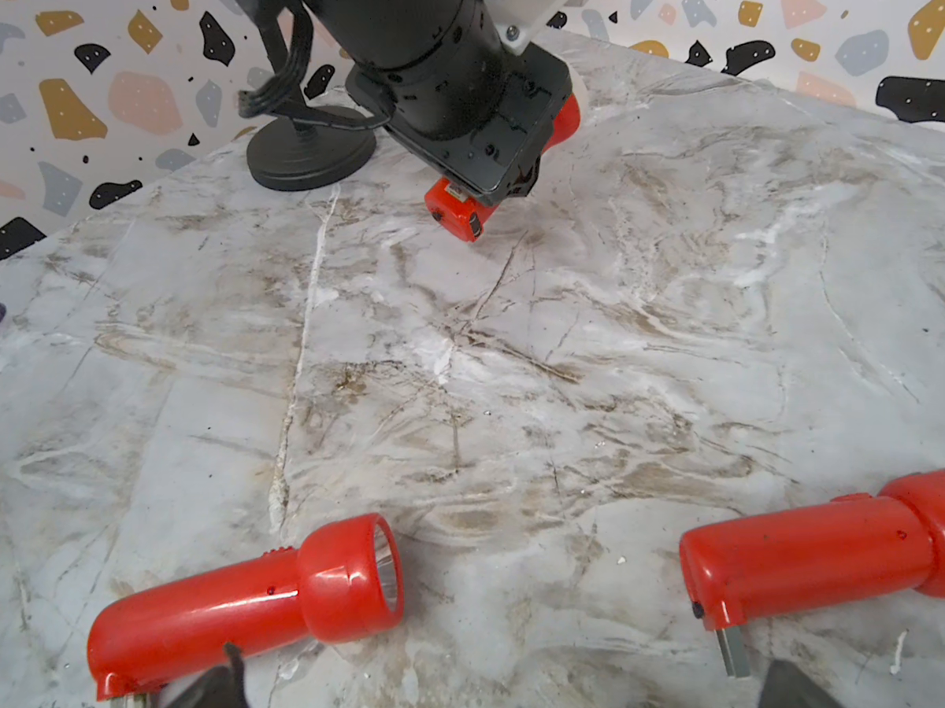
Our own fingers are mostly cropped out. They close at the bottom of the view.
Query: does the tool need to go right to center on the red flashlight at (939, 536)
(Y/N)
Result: Y.
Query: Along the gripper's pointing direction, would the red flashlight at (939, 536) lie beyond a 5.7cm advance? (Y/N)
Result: Y.
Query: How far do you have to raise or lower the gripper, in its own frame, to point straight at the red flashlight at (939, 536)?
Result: Down by 4.6cm.
